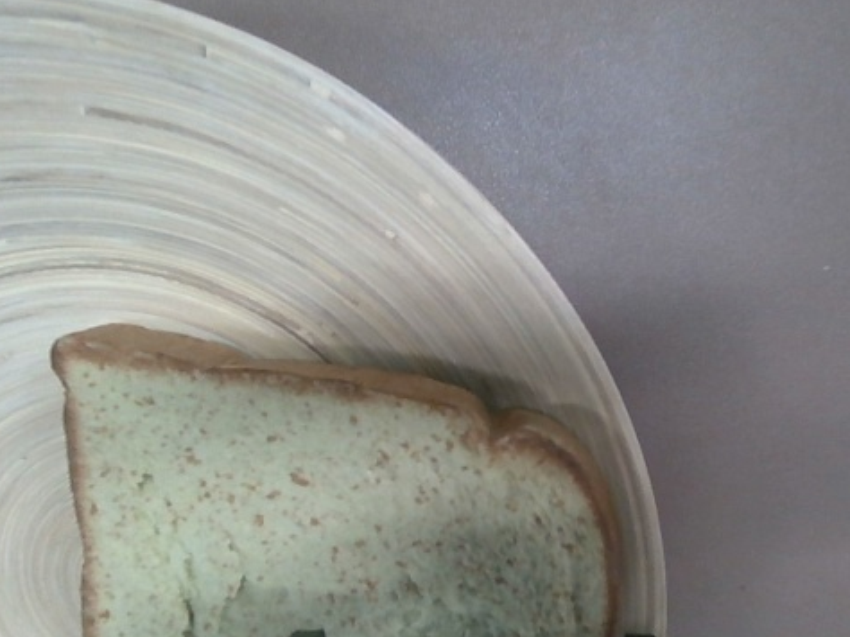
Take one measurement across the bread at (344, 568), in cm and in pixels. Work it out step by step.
True span ≈ 13.7 cm
Opposite edges: (80, 525), (614, 613)
Span in the image = sqrt((614 - 80)^2 + (613 - 525)^2) = 541 px
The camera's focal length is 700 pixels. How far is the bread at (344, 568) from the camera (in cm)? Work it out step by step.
Depth = focal length * true span / span in the image = 700 * 13.7 / 541 = 17.7 cm
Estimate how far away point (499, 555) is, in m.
0.164
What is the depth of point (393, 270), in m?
0.167
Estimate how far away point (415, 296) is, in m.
0.169
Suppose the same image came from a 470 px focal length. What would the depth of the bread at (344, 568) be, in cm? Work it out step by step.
Depth = focal length * true span / span in the image = 470 * 13.7 / 541 = 11.9 cm
